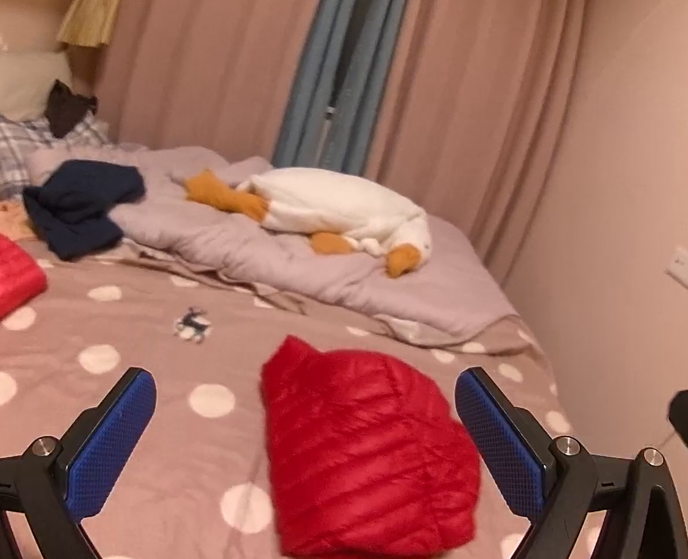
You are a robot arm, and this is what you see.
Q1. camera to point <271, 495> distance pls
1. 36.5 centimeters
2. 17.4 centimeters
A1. 1

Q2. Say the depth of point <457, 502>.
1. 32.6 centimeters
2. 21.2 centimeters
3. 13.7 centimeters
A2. 1

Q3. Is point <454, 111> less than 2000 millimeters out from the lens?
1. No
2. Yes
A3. 2

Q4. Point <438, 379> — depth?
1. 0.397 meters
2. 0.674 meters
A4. 2

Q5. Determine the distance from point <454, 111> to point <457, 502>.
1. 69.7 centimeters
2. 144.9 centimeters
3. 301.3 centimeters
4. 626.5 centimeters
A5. 2

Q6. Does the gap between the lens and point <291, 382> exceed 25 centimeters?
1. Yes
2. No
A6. 1

